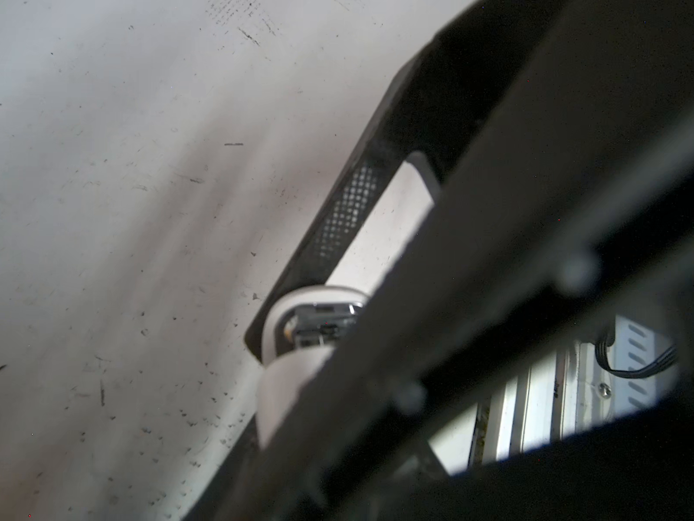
Input: From this vantage point, how far off is pixel (95,496), in cm? Leave out the unit.
Output: 13.1
Input: Which is nearest the camera out of pixel (127,433) and pixel (348,178)?
Output: pixel (348,178)
Input: What's the distance to pixel (188,295) from the camera position, in cm? Leave out the unit.
Output: 16.4
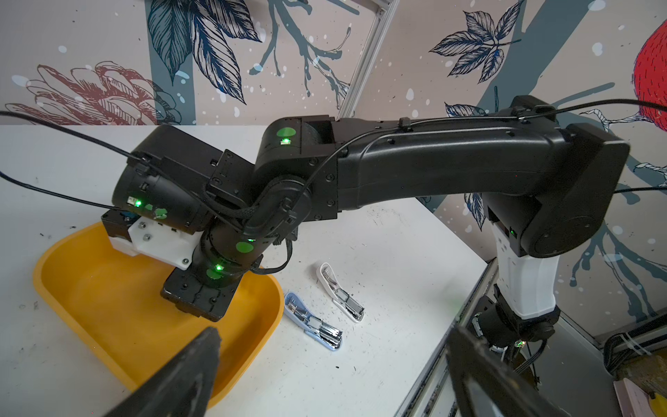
Input: From this vantage point, how far off is pixel (361,183), in cm? Leave out the unit.
Output: 17.3
Input: Which is nearest the camera out of pixel (394,396) and pixel (364,27)?
Output: pixel (394,396)
Input: What's the distance to pixel (493,59) from the camera position, in cm? Leave out the unit.
Output: 60.5
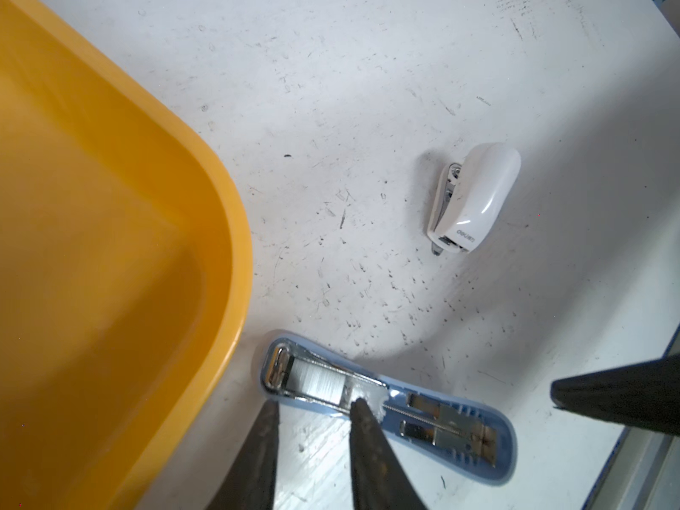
Input: From this vantage point, how far off is pixel (105,450), in cm? Leave out the unit.
Output: 10.5
Input: Which is nearest the camera out of pixel (28,280) and pixel (224,360)?
Output: pixel (224,360)
Input: What's the distance to pixel (171,314) from the camera position, in cm? Leave out the unit.
Output: 12.3
